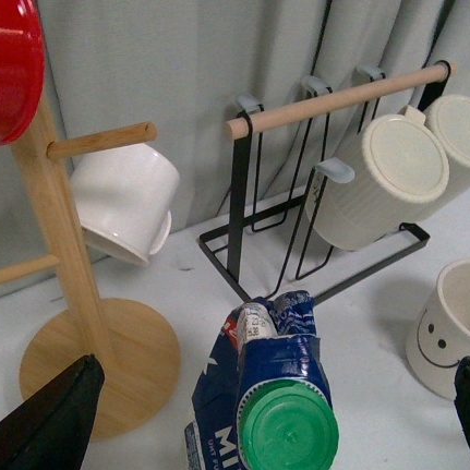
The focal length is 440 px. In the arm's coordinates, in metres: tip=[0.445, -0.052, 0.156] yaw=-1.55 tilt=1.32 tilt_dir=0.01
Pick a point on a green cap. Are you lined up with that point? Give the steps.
Green cap: pixel (287, 436)
Going straight down, the gripper lands at: (253, 432)
Offset right in the image ≈ 0.010 m
Offset up in the image ≈ -0.001 m
Image right, in the arm's axes = (cos(yaw), sin(yaw)) = (cos(-1.55), sin(-1.55)) = (0.021, -1.000)
Image up, in the arm's axes = (-sin(yaw), cos(yaw)) = (1.000, 0.021)
Move = offset right * image right + offset up * image up = 0.010 * (0.021, -1.000) + (-0.001) * (1.000, 0.021) = (-0.001, -0.010) m
Target = tip + move = (0.445, -0.052) + (-0.001, -0.010) = (0.444, -0.062) m
Length of the move = sqrt((-0.001)^2 + (-0.010)^2) = 0.010 m
Lined up (within 0.02 m)? 0.010 < 0.02, so yes
